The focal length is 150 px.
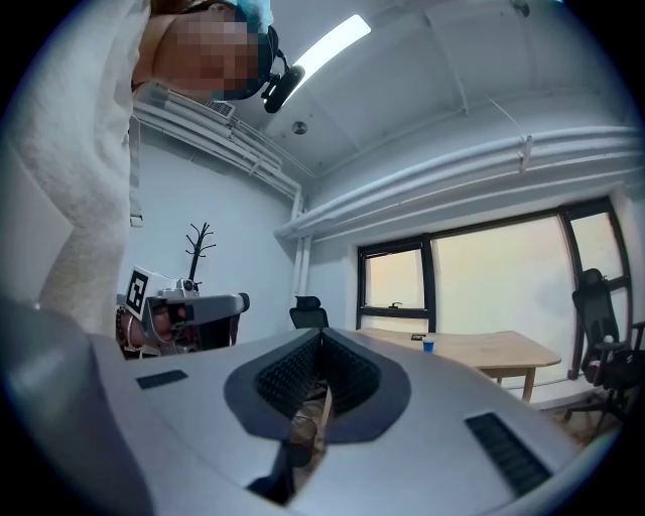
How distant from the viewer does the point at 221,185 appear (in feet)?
6.33

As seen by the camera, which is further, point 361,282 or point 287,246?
point 287,246

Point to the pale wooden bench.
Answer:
(483, 353)

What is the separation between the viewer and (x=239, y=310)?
187mm

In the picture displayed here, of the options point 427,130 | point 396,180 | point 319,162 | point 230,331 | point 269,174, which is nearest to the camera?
point 230,331

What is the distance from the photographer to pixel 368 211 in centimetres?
160.5

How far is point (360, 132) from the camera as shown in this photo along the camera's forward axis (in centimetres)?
182.5

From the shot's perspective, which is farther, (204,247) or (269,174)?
(269,174)

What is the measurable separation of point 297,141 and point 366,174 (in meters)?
1.24

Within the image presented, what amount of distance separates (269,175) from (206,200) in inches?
39.93

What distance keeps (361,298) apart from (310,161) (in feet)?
8.04

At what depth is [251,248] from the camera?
216.6cm

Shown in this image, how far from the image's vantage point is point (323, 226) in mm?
2035

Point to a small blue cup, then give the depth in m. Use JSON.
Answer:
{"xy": [428, 345], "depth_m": 0.669}

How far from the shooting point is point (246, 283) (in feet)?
6.66

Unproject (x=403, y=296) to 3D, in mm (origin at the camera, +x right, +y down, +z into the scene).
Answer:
(1001, 510, 1674)

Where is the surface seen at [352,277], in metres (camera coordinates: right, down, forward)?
(0.415, 0.305, 1.986)

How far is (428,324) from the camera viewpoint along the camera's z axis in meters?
1.32

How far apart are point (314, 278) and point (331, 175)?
5.892 feet
